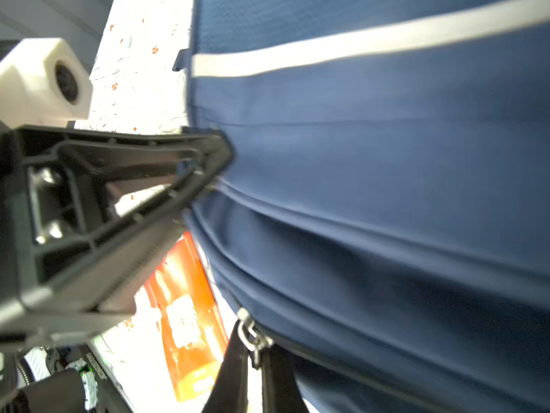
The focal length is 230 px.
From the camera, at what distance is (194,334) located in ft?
0.71

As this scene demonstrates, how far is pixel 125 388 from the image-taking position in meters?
0.25

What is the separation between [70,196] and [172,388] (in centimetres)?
22.9

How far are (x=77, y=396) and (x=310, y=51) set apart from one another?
1.278 feet

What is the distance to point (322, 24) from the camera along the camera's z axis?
0.205 feet

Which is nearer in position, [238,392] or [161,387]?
[238,392]

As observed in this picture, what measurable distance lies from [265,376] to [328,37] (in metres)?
0.09

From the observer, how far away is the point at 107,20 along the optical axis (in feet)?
1.31

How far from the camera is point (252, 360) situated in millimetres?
74

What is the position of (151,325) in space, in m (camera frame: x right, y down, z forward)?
(-0.136, 0.121, 0.246)

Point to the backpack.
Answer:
(403, 179)

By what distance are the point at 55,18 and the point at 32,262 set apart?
0.50 m

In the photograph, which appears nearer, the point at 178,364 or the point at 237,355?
the point at 237,355

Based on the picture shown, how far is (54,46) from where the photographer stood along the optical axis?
0.326ft

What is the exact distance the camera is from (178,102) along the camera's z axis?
0.27m

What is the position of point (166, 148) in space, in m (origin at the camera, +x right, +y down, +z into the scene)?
(-0.043, -0.022, 0.089)

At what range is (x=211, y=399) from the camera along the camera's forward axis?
56 mm

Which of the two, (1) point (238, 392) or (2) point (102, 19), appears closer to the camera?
(1) point (238, 392)
